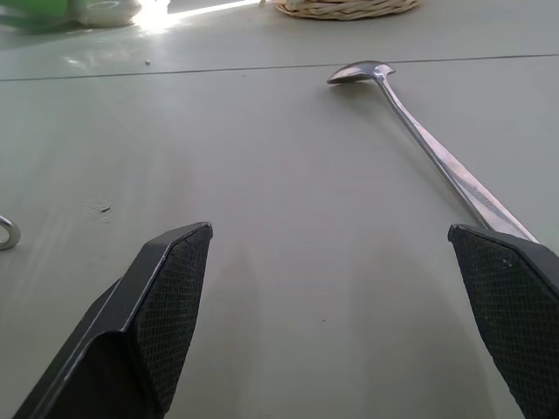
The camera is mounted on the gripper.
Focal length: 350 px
Prompt: What depth does the camera see the spoon handle located at column 438, row 158 at?
Response: 14.9 cm

Prompt: How much greater is the camera distance to pixel column 33, row 274 than to pixel column 253, row 329?
Response: 2.5 cm

Prompt: hey which is further back, pixel column 90, row 22 or pixel column 463, row 219
Response: pixel column 90, row 22

Prompt: At what distance from the camera does pixel column 365, row 272 appear?
Response: 11.4 cm

Prompt: checking depth order, pixel column 17, row 262 or pixel column 265, row 367 nearer the camera?
Response: pixel column 265, row 367

Prompt: How much distance lies between the spoon handle located at column 438, row 158 and pixel column 463, row 219, point to point?
Response: 3.2 cm

Prompt: Distance from pixel column 33, row 274 to pixel column 253, row 329?
Response: 8.9 cm

